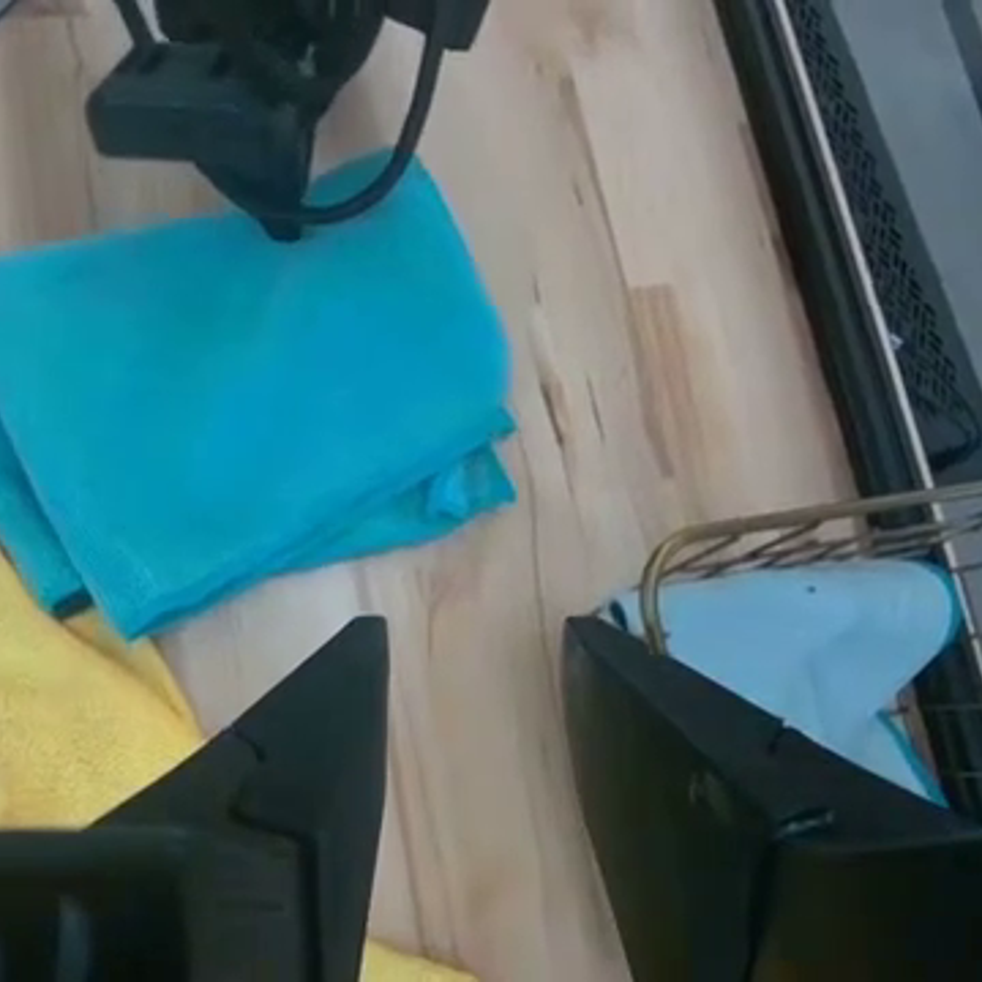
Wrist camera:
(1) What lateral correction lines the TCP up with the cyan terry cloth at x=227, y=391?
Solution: For the cyan terry cloth at x=227, y=391: 7.3 centimetres left.
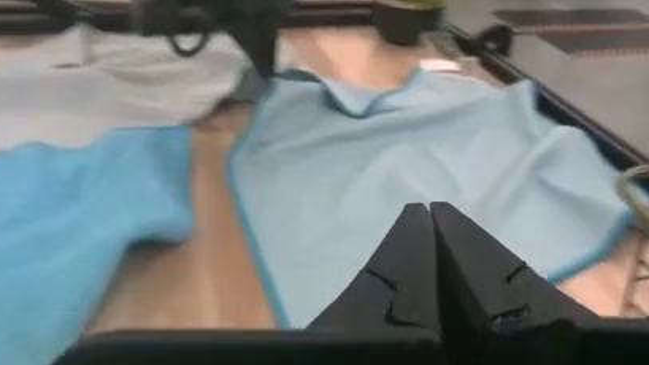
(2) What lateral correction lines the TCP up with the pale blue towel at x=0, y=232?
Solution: For the pale blue towel at x=0, y=232: 24.8 centimetres left.
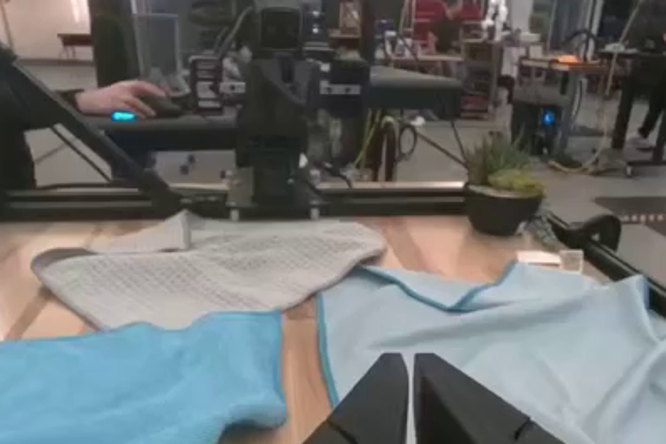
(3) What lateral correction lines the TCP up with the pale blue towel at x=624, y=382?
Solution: For the pale blue towel at x=624, y=382: 19.4 centimetres right.
